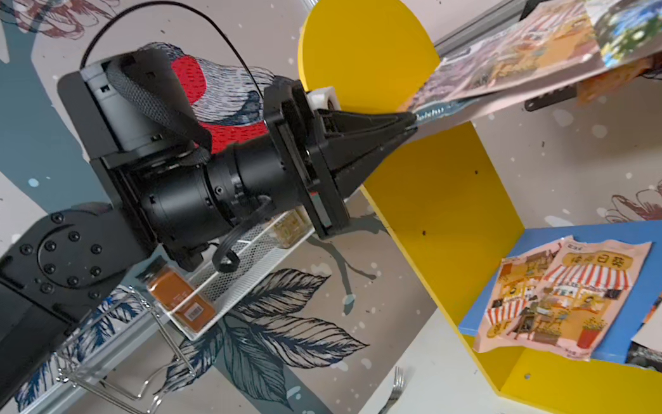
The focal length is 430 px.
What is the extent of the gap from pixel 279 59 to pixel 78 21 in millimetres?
289

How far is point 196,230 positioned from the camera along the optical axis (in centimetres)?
33.4

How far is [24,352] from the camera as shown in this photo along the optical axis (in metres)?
0.32

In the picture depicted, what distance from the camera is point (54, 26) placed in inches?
28.22

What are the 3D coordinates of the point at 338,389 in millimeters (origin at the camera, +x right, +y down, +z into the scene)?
(20, 343, 836)

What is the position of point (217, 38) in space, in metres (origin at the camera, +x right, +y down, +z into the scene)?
(-0.176, -0.256, 0.807)

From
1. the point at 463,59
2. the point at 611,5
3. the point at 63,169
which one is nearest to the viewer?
the point at 611,5

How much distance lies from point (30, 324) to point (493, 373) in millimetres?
525

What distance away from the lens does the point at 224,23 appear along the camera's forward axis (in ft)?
2.67

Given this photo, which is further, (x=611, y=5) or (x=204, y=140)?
(x=204, y=140)

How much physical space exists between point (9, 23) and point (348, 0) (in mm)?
473

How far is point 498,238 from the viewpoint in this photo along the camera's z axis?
60.5 centimetres

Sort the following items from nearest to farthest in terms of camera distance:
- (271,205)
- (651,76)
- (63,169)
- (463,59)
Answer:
(271,205) → (463,59) → (651,76) → (63,169)

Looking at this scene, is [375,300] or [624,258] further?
[375,300]

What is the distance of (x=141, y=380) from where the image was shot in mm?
705

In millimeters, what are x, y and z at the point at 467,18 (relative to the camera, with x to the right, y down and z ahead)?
(219, -274, 678)

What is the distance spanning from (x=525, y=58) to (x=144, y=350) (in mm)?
667

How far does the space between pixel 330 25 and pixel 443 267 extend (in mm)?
301

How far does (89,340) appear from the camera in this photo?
26.77 inches

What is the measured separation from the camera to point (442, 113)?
326 mm

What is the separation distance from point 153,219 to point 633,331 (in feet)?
1.40

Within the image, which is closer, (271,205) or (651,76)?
(271,205)

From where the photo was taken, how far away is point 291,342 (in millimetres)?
809
